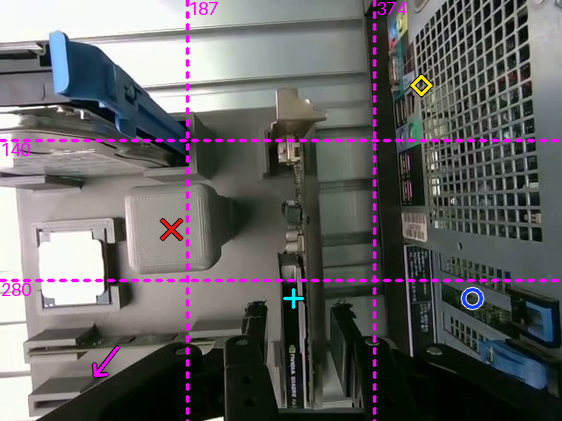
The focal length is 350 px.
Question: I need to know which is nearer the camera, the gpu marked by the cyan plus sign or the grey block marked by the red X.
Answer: the grey block

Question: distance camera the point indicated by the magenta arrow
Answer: approx. 248 millimetres

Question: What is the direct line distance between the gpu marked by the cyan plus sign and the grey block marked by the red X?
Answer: approx. 88 millimetres

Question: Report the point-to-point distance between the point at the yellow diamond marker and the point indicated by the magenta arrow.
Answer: approx. 292 millimetres

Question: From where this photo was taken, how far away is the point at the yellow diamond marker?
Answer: approx. 198 millimetres

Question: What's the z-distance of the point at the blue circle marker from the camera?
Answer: approx. 179 millimetres

